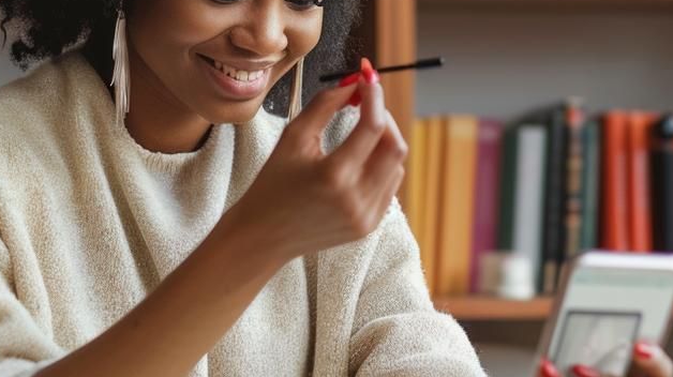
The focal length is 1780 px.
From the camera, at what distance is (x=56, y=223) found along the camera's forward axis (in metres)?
1.53

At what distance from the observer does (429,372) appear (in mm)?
1520

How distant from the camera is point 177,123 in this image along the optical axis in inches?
64.5

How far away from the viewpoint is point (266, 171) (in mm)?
1232

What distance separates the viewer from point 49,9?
1682mm

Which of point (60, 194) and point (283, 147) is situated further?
point (60, 194)

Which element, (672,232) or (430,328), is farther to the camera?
(672,232)

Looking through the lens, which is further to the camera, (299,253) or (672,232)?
(672,232)

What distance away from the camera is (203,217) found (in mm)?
1625

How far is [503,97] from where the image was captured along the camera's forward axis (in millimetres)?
2998

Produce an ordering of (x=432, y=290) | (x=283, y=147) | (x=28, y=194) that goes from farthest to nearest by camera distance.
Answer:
(x=432, y=290) → (x=28, y=194) → (x=283, y=147)

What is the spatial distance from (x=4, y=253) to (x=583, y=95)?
1.73 meters

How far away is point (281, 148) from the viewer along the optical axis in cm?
123

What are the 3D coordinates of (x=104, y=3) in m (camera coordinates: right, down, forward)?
(-0.21, -0.17, 1.60)

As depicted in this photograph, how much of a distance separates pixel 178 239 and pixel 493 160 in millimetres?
1273

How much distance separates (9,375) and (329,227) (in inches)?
10.1

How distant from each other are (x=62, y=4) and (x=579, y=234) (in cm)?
129

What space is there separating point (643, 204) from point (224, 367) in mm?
1333

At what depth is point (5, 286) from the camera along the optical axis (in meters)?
1.41

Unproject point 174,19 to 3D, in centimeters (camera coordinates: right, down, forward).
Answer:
(-14, -14, 153)

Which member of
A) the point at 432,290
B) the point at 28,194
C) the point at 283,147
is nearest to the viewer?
the point at 283,147

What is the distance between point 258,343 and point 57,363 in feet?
1.20

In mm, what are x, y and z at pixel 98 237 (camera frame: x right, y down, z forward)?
(-208, 42, 1566)
